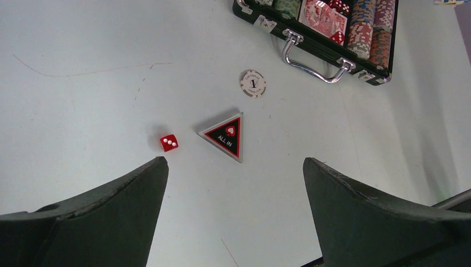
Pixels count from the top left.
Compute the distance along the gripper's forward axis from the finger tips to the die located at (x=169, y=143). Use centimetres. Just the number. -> 9.0
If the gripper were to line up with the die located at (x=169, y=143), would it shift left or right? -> left
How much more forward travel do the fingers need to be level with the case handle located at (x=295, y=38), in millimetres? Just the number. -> 253
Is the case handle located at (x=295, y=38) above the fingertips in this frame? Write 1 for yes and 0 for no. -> 1
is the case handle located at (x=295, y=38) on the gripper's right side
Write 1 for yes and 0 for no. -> 1
